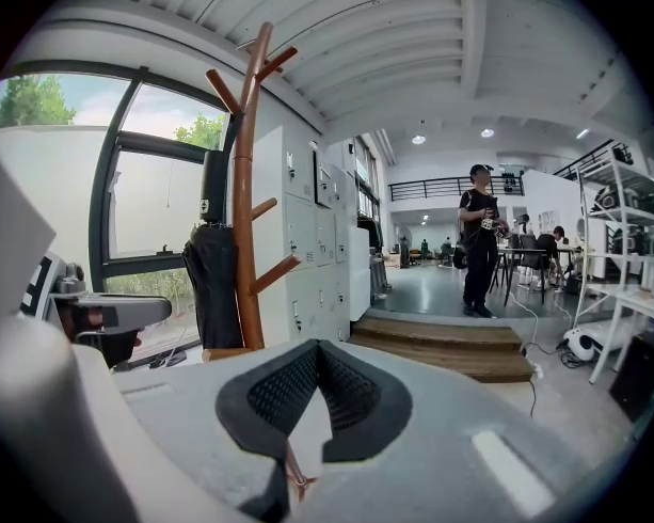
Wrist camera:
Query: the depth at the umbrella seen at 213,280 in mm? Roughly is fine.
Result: 171 mm
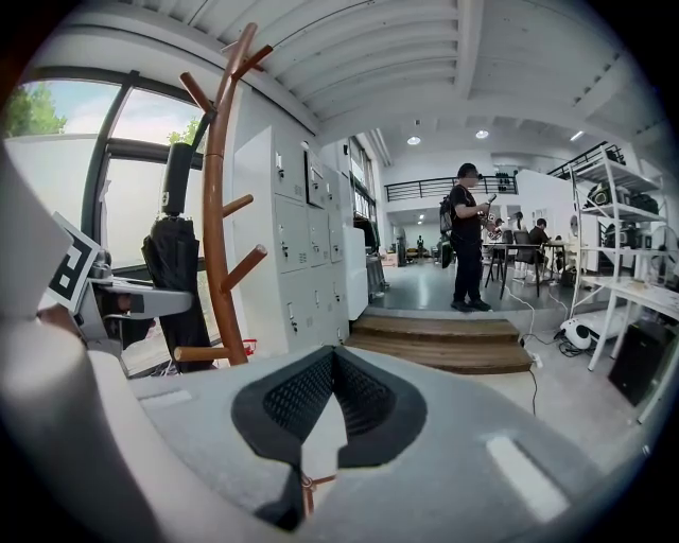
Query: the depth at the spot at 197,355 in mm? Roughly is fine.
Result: 150 mm
